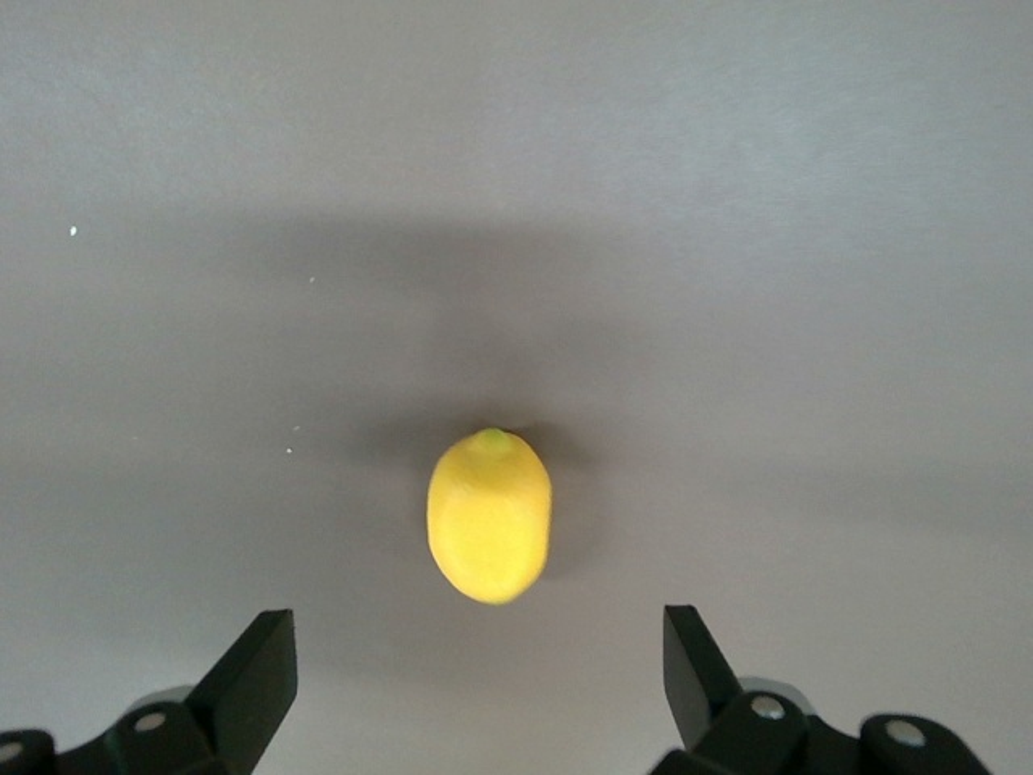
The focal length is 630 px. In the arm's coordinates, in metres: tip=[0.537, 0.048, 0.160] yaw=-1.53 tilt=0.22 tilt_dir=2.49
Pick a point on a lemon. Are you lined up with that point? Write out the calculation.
Lemon: at (489, 499)
Going straight down, the gripper lands at: (540, 415)
Gap right in the image ≈ -0.019 m
Gap up in the image ≈ -0.024 m
Image right, in the arm's axes = (cos(yaw), sin(yaw)) = (cos(-1.53), sin(-1.53)) = (0.041, -0.999)
Image up, in the arm's axes = (-sin(yaw), cos(yaw)) = (0.999, 0.041)
Move = gap right × image right + gap up × image up = -0.019 × (0.041, -0.999) + (-0.024) × (0.999, 0.041) = (-0.025, 0.018) m
Target = tip + move = (0.537, 0.048) + (-0.025, 0.018) = (0.512, 0.066) m
Length of the move = √((-0.025)² + 0.018²) = 0.031 m
Lined up (within 0.02 m)? 0.031 ≥ 0.02, so no
